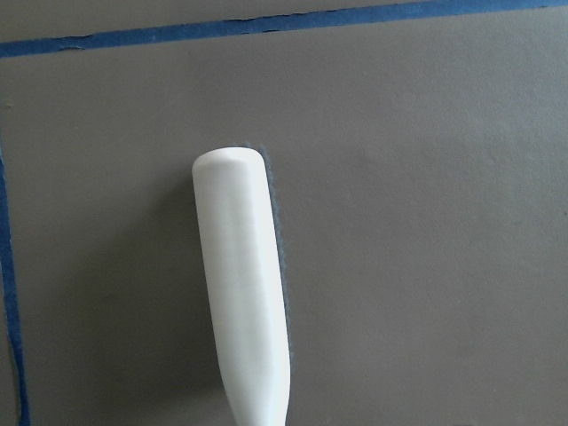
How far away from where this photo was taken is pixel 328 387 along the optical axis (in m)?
0.28

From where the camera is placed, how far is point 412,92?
10.43 inches

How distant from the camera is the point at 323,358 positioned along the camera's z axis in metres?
0.28

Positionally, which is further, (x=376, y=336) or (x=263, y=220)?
(x=376, y=336)

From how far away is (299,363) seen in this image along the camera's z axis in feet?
0.92

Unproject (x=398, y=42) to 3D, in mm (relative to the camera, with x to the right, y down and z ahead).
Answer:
(72, -109, 263)

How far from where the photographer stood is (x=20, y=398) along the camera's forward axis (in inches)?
11.42

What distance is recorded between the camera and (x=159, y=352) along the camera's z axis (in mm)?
284

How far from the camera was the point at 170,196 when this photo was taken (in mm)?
276

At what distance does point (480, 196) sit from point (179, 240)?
0.20 meters

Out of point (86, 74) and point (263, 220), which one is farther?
point (86, 74)

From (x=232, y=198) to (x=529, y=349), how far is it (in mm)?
220

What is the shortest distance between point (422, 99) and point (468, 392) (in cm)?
19.7

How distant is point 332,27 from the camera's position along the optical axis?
26.4cm

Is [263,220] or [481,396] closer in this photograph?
[263,220]

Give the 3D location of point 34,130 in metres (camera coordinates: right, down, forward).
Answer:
(-0.170, -0.055, 0.278)

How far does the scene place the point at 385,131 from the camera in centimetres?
26.7

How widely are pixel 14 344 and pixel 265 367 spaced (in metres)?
0.19

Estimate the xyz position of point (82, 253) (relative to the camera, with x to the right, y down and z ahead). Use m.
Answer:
(-0.139, 0.029, 0.282)

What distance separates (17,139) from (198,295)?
162mm

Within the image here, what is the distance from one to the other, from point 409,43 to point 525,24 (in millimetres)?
74
